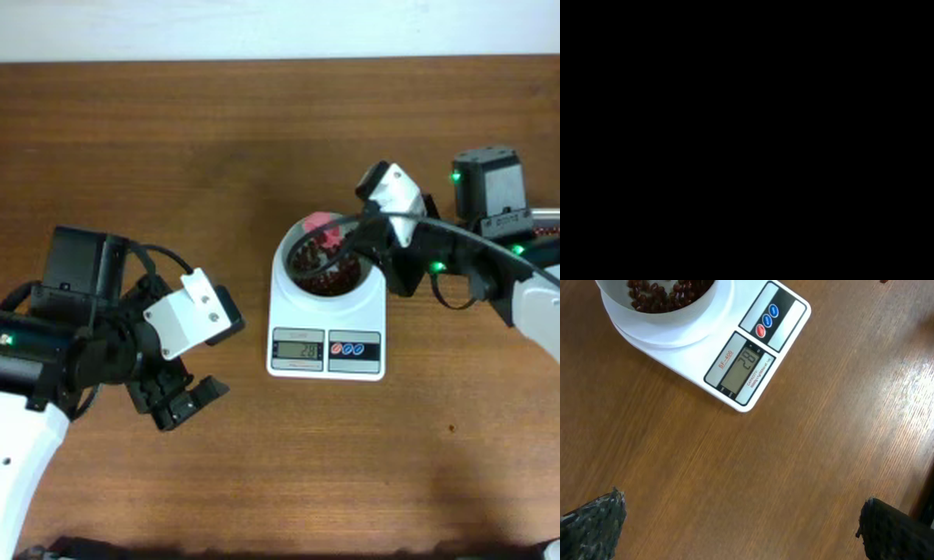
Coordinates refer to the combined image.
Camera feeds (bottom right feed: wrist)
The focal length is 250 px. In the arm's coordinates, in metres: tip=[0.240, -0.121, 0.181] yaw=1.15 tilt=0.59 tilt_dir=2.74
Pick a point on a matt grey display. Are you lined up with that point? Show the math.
Matt grey display: pixel (745, 366)
Where the gripper would land: (747, 473)
Offset right in the image ≈ -0.003 m
Offset up in the image ≈ 0.118 m
Image right, in the arm's axes = (cos(yaw), sin(yaw)) = (cos(1.15), sin(1.15)) = (0.408, 0.913)
Image up, in the arm's axes = (-sin(yaw), cos(yaw)) = (-0.913, 0.408)
Move = offset right · image right + offset up · image up = -0.003 · (0.408, 0.913) + 0.118 · (-0.913, 0.408) = (-0.109, 0.045) m
New position = tip + move = (0.240, -0.121) + (-0.109, 0.045) = (0.131, -0.076) m
Distance to move = √((-0.109)² + 0.045²) = 0.118 m
Lined up (within 0.02 m)? 0.118 ≥ 0.02, so no
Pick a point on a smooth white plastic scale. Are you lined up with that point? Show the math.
Smooth white plastic scale: pixel (685, 358)
Where the gripper would land: (747, 473)
Offset right in the image ≈ -0.068 m
Offset up in the image ≈ 0.124 m
Image right, in the arm's axes = (cos(yaw), sin(yaw)) = (cos(1.15), sin(1.15)) = (0.408, 0.913)
Image up, in the arm's axes = (-sin(yaw), cos(yaw)) = (-0.913, 0.408)
Move = offset right · image right + offset up · image up = -0.068 · (0.408, 0.913) + 0.124 · (-0.913, 0.408) = (-0.141, -0.011) m
New position = tip + move = (0.240, -0.121) + (-0.141, -0.011) = (0.099, -0.132) m
Distance to move = √((-0.141)² + (-0.011)²) = 0.141 m
Lined up (within 0.02 m)? 0.141 ≥ 0.02, so no
